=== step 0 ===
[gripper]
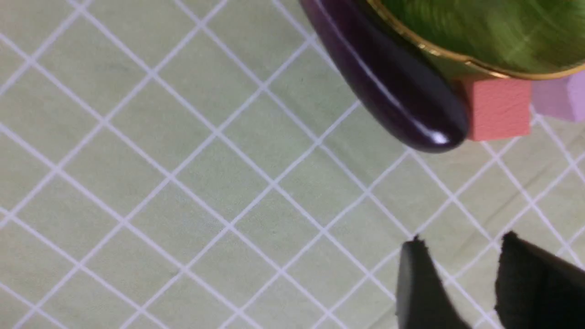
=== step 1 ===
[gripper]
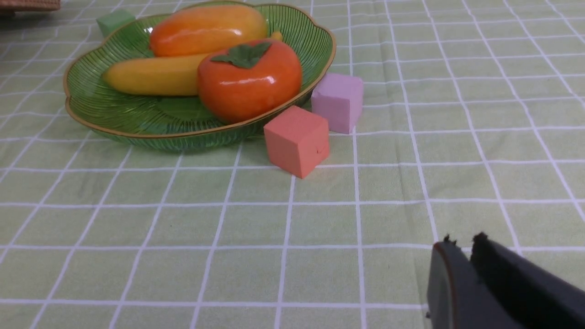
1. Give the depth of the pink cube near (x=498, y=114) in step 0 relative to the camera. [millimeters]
~240 millimeters
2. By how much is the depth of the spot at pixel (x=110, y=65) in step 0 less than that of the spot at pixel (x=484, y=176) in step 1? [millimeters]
69 millimeters
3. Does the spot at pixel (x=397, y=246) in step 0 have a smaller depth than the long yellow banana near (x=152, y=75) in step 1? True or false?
true
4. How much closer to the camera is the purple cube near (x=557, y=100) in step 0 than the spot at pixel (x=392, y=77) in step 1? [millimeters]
151 millimeters
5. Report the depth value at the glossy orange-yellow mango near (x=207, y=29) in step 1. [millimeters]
~380 millimeters
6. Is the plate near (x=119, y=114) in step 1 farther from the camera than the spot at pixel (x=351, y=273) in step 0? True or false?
true
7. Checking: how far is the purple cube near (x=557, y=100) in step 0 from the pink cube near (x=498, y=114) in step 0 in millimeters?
~47 millimeters
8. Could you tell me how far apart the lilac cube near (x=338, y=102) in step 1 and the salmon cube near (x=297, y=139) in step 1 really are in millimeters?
~60 millimeters
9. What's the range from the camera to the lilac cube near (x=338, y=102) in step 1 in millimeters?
~331 millimeters
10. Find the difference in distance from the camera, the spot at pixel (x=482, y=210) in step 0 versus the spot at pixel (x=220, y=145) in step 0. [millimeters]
~41 millimeters
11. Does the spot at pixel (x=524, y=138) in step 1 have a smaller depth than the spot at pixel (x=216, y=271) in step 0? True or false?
false
